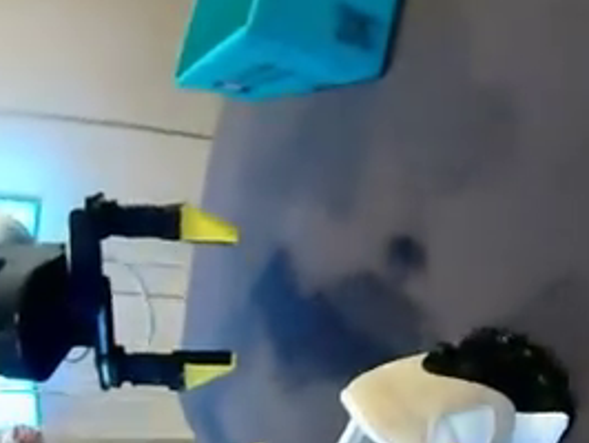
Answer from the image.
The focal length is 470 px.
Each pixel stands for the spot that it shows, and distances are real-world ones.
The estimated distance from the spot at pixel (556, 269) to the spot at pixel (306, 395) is 32.4 centimetres.
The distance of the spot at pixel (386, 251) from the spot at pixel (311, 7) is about 22.9 centimetres.
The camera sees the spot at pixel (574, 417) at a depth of 20.9 centimetres.
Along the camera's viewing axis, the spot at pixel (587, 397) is 20.5 centimetres out.
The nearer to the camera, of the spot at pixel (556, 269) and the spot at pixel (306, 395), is the spot at pixel (556, 269).
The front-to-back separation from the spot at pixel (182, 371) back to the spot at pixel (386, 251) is 8.0 centimetres.
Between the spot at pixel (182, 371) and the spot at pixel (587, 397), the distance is 26.2 centimetres.
